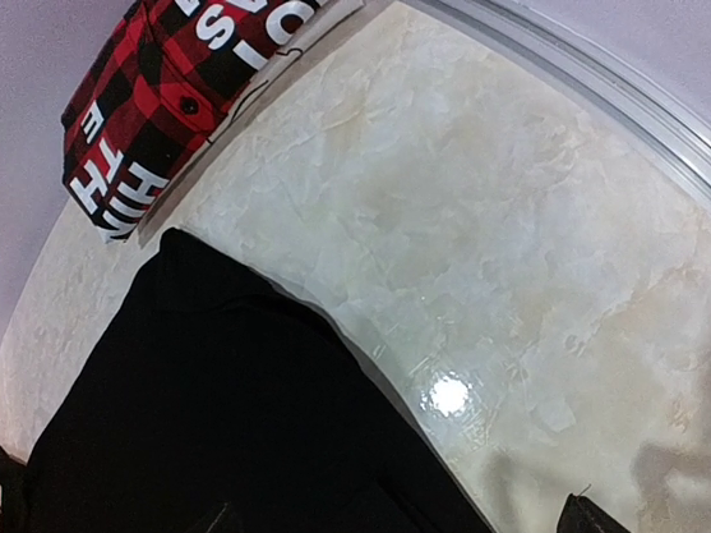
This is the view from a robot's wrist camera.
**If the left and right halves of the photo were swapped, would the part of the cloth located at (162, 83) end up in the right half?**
yes

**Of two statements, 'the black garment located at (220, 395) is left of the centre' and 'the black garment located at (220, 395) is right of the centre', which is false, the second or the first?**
the second

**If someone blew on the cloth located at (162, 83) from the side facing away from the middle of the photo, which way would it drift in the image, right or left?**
right

